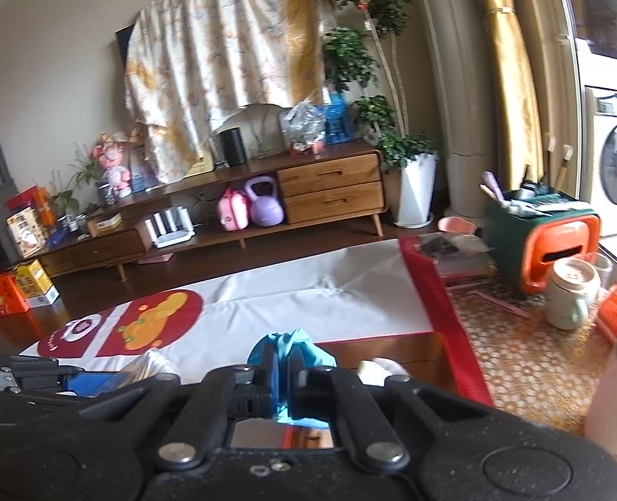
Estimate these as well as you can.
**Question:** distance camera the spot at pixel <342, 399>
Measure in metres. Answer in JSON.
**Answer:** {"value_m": 0.08}

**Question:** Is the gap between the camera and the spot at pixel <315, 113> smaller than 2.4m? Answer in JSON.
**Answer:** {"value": true}

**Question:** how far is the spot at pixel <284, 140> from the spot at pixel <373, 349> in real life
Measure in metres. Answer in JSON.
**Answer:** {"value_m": 1.67}

